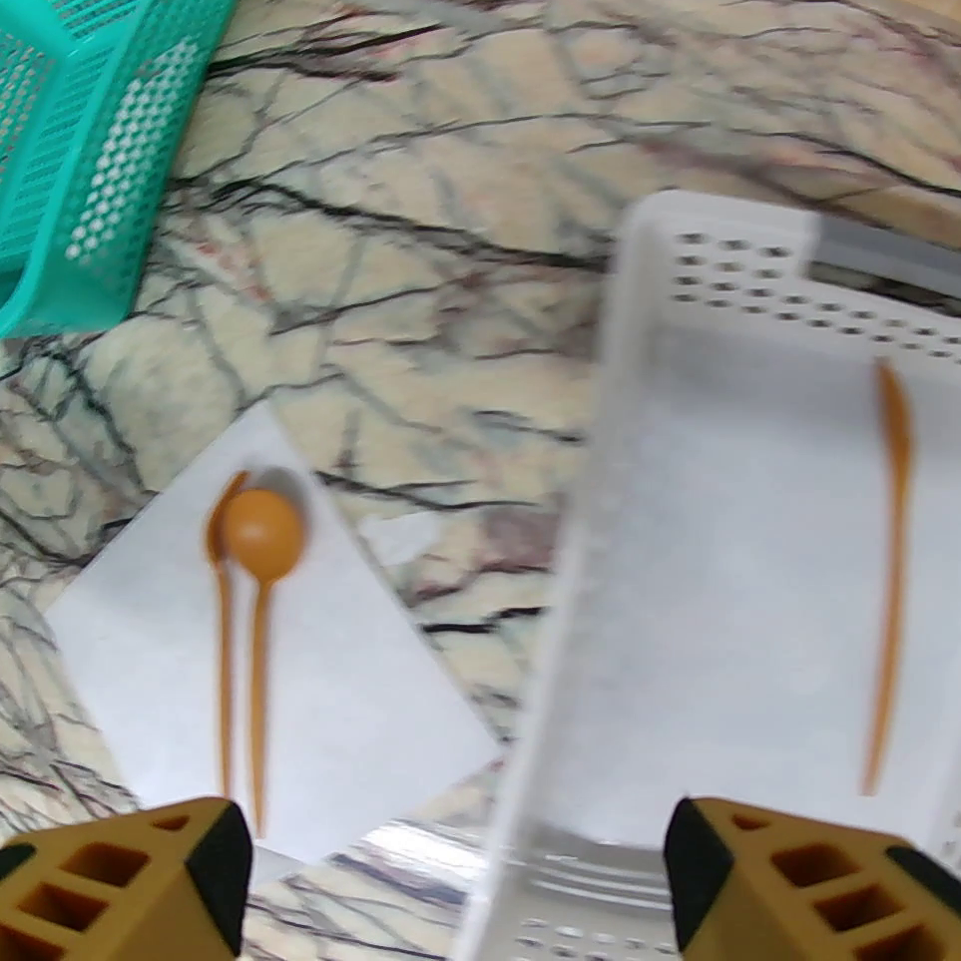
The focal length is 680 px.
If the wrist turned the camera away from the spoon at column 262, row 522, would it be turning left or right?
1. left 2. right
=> 2
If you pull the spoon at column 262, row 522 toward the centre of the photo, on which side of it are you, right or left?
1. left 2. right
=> 2
